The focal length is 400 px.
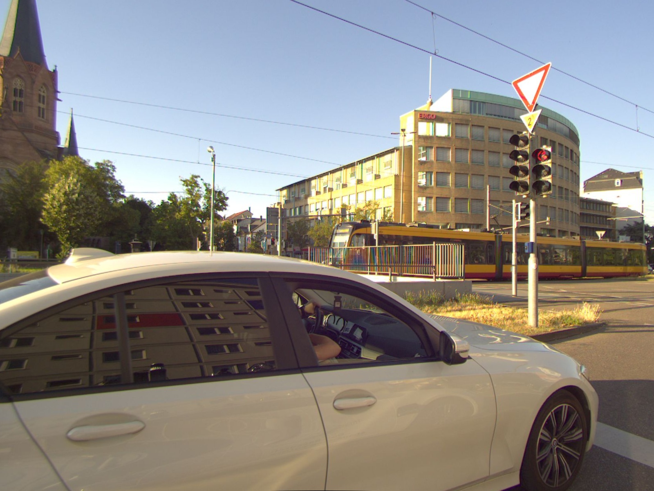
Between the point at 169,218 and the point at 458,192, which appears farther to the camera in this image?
the point at 458,192

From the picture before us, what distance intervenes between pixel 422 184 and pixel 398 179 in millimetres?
11163

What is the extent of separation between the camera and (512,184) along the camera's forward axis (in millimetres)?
7395

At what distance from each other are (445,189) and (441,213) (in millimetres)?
3404

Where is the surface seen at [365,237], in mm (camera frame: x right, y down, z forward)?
(2166, -409, 22614)

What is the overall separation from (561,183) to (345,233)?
6138cm

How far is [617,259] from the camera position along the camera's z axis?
123ft

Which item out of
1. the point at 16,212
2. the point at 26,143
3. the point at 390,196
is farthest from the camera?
the point at 26,143

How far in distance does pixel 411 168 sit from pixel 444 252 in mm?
47395

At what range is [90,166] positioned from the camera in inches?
2237

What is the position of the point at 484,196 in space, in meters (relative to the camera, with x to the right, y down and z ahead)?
(23.43, -7.02, 60.03)

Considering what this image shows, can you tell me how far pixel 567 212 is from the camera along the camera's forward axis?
72195 mm

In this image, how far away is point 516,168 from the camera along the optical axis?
744 centimetres

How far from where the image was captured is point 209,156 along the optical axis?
40906 millimetres

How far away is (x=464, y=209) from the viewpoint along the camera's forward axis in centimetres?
5912

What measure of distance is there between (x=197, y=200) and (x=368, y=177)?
3292cm

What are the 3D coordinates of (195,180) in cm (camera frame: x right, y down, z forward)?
(-1793, -849, 5476)

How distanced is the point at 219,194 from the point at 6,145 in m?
46.2

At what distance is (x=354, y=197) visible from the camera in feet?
254

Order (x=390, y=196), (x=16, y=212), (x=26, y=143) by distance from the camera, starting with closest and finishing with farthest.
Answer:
1. (x=16, y=212)
2. (x=390, y=196)
3. (x=26, y=143)

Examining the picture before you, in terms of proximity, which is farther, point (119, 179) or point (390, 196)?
point (390, 196)

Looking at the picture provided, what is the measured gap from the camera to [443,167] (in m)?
58.6

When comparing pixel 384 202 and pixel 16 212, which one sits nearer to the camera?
pixel 16 212
